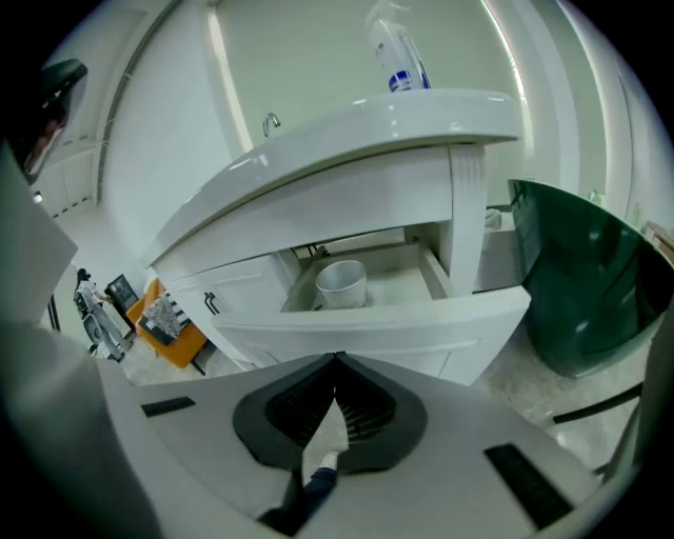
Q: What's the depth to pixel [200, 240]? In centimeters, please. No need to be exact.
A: Its depth is about 29 centimeters.
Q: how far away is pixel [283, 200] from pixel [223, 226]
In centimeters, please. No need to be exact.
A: Approximately 15 centimeters.
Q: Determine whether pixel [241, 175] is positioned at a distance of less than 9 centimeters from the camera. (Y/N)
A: N
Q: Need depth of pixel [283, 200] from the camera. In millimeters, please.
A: 209 millimeters or so.
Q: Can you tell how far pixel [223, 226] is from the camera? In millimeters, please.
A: Estimated at 257 millimeters.
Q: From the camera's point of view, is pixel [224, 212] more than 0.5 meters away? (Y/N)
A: N
